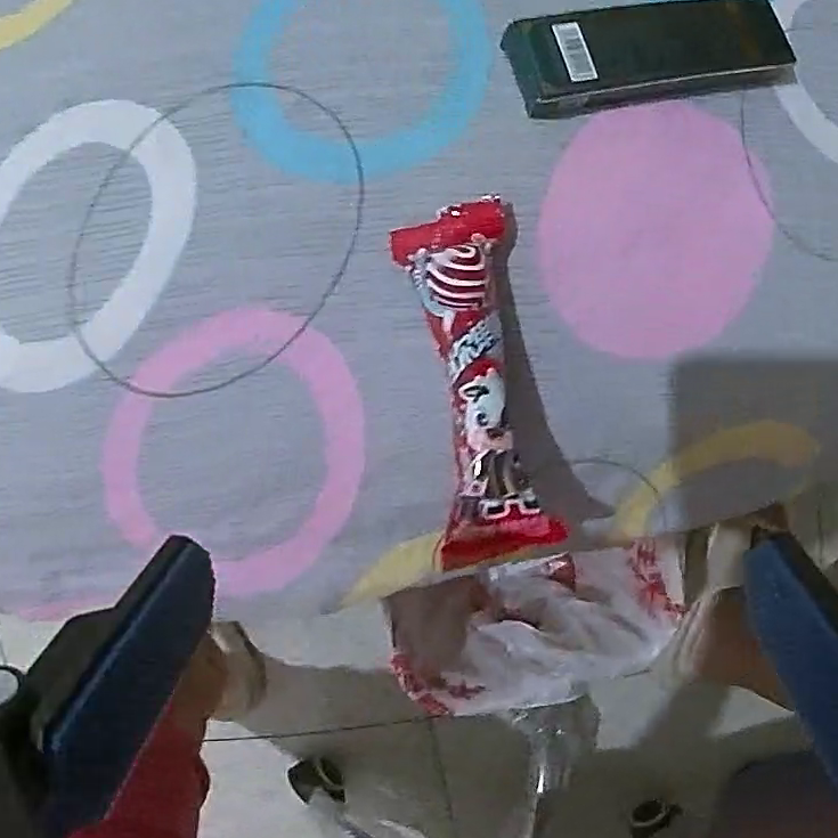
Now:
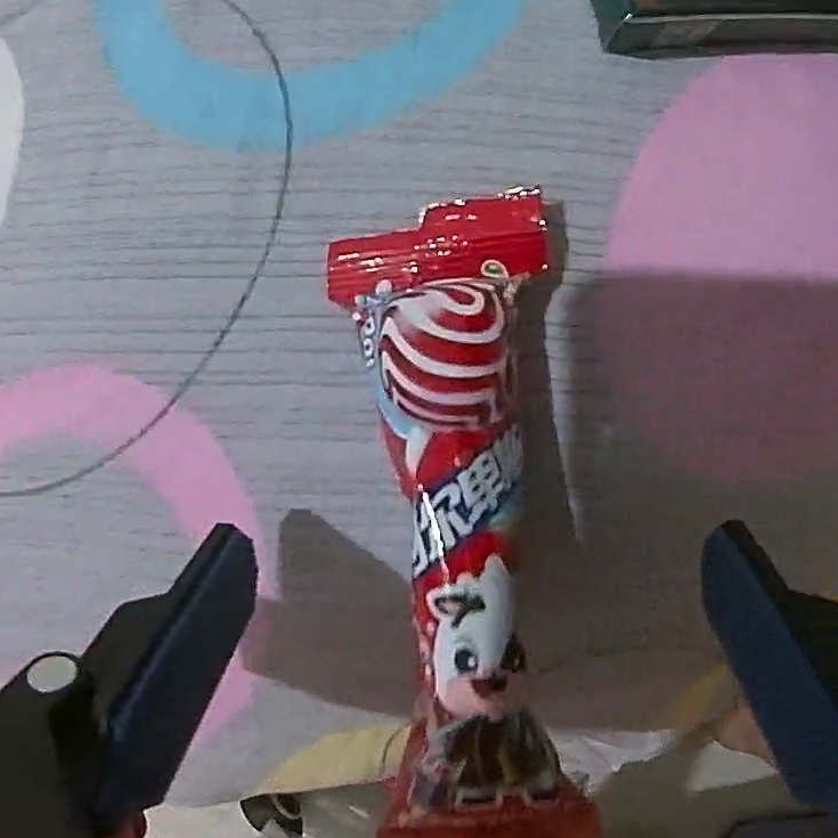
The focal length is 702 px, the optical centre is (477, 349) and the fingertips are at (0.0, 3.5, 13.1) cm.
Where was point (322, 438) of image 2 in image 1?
[395, 336]
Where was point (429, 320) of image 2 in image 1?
[448, 261]
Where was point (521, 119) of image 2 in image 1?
[488, 158]
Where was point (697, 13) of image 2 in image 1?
[577, 92]
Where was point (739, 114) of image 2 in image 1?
[613, 143]
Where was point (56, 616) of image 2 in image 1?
[222, 473]
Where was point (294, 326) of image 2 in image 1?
[375, 276]
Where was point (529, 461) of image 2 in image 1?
[505, 332]
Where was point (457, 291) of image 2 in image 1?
[461, 248]
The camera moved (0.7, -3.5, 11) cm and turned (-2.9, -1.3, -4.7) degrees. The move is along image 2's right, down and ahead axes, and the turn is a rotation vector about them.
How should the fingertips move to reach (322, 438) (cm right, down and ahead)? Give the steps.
In image 1: (395, 336)
Lens distortion: small
With the camera's turn undone = (395, 336) rotated by (2.9, 1.3, 4.7) degrees = (414, 294)
Parallax in y = 294 - 438 = -144 px
Pixels from centre = 294 - 349 = -55 px
Depth = (focal length * move down - pixels from centre * move ahead) / parallax = (702 * (-3.5) - (-55) * 11) / (-144) = (-2457 - (-605)) / (-144) = -1852 / (-144) = 12.9 cm
Right of the camera = (x - centre x) * depth / focal length = (322 - 477) * 12.9 / 702 = -2.8 cm
Down from the camera = (y - centre y) * depth / focal length = (438 - 349) * 12.9 / 702 = 1.6 cm
Offset = (right, down, depth) - fingertips = (-2.8, 1.6, 12.9) - (0.0, 3.5, 13.1) = (-2.8, -1.9, -0.2) cm
Would closing now pinch that exact spot? maybe
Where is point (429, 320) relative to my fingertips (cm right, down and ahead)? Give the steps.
In image 1: (448, 261)
Lens distortion: small
With the camera's turn undone = (448, 261) rotated by (2.9, 1.3, 4.7) degrees = (473, 223)
Parallax in y = 223 - 320 = -97 px
Pixels from centre = 223 - 349 = -126 px
Depth = (focal length * move down - pixels from centre * move ahead) / parallax = (702 * (-3.5) - (-126) * 11) / (-97) = (-2457 - (-1386)) / (-97) = -1071 / (-97) = 11.0 cm
Right of the camera = (x - centre x) * depth / focal length = (429 - 477) * 11.0 / 702 = -0.8 cm
Down from the camera = (y - centre y) * depth / focal length = (320 - 349) * 11.0 / 702 = -0.5 cm
Offset = (right, down, depth) - fingertips = (-0.8, -0.5, 11.0) - (0.0, 3.5, 13.1) = (-0.8, -4.0, -2.1) cm
Would closing now pinch that exact spot? no
